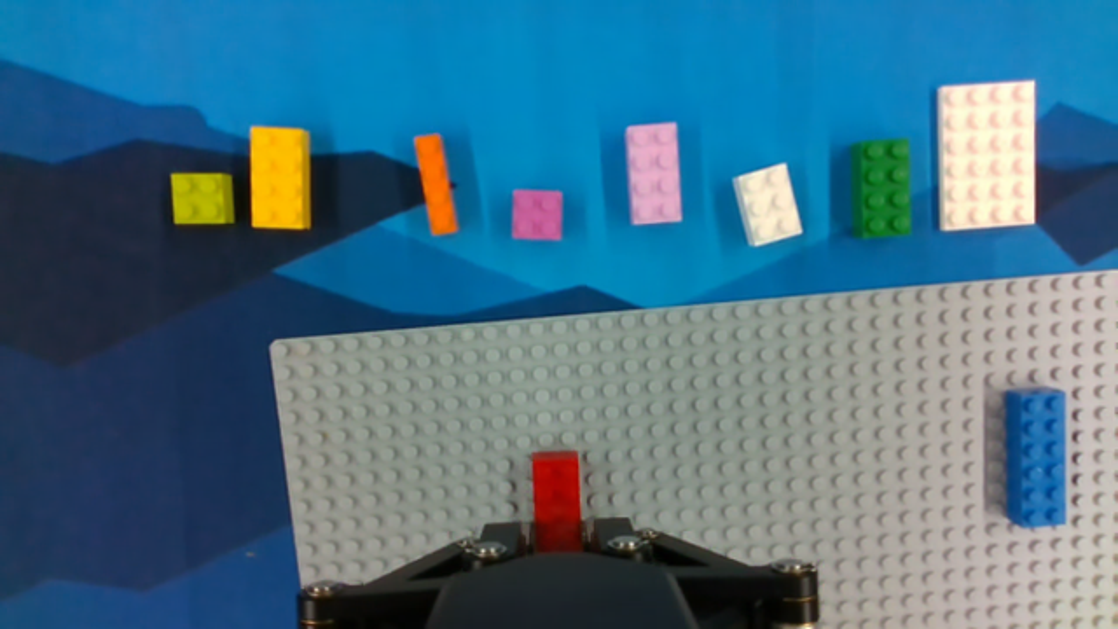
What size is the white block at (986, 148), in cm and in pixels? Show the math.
True size: about 4.8 cm
Opposite edges: (986, 84), (986, 228)
Size in pixels = 228 - 84 = 144 px
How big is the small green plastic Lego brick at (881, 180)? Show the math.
True size: about 3.2 cm
Opposite edges: (880, 140), (883, 236)
Size in pixels = sqrt((883 - 880)^2 + (236 - 140)^2) = 96 px
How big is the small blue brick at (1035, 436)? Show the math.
True size: about 4.9 cm
Opposite edges: (1034, 388), (1037, 526)
Size in pixels = sqrt((1037 - 1034)^2 + (526 - 388)^2) = 138 px
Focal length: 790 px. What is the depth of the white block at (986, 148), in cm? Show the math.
Distance from the camera = focal length * true size / size in pixels = 790 * 4.8 / 144 = 26.3 cm
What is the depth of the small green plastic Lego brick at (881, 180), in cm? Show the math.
Distance from the camera = focal length * true size / size in pixels = 790 * 3.2 / 96 = 26.3 cm
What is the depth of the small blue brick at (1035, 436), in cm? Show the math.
Distance from the camera = focal length * true size / size in pixels = 790 * 4.9 / 138 = 28.1 cm
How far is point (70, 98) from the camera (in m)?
0.263
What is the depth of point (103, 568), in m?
0.284
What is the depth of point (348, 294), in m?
0.274
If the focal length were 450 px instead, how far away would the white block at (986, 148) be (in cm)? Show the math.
Distance from the camera = focal length * true size / size in pixels = 450 * 4.8 / 144 = 15.0 cm
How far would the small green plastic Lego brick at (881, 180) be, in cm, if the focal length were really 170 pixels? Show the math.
Distance from the camera = focal length * true size / size in pixels = 170 * 3.2 / 96 = 5.7 cm
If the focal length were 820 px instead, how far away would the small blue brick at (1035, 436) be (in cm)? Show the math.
Distance from the camera = focal length * true size / size in pixels = 820 * 4.9 / 138 = 29.1 cm
